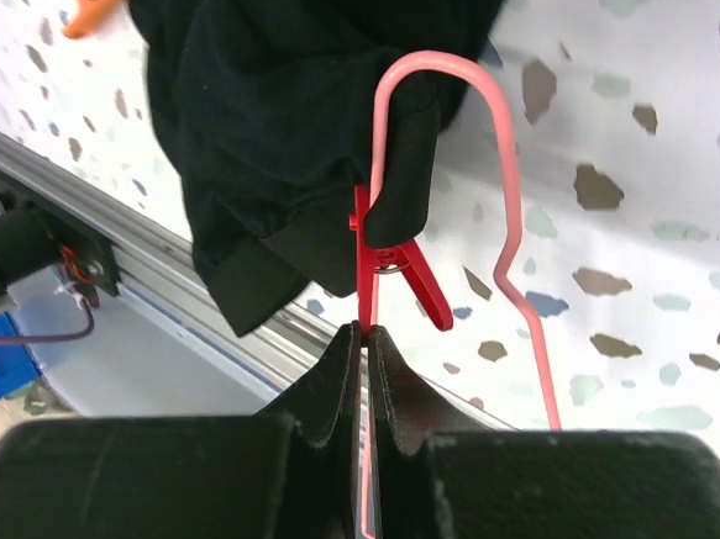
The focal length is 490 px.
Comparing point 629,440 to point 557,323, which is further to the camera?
point 557,323

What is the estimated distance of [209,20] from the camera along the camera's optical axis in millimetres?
153

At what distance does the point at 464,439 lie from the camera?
3.3cm

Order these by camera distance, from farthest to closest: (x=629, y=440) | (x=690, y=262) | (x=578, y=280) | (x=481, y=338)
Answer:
(x=481, y=338), (x=578, y=280), (x=690, y=262), (x=629, y=440)

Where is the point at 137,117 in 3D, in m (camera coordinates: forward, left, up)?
(0.316, 0.143, 0.098)

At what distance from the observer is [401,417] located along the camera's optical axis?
7.8 cm

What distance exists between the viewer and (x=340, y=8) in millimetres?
158

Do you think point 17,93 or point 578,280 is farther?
point 17,93

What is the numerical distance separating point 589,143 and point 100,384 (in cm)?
75.1

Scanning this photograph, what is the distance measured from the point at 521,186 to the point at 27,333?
914 millimetres

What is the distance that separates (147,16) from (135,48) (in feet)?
0.189

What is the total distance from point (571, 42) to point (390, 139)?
70 millimetres

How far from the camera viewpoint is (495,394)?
25.2cm

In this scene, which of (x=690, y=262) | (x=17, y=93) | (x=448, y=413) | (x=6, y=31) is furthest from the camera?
(x=17, y=93)

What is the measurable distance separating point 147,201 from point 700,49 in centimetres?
34.2

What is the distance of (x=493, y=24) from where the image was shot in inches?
6.36

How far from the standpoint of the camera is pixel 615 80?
5.96 inches

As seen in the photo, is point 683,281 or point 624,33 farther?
point 683,281

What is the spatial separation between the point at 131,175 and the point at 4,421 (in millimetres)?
2325

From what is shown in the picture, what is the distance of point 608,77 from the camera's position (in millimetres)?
152

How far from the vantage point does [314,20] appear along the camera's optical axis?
0.151 metres

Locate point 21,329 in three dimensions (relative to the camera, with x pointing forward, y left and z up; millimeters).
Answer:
(853, 594, -106)

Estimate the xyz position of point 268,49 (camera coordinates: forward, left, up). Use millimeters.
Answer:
(154, 29, 69)
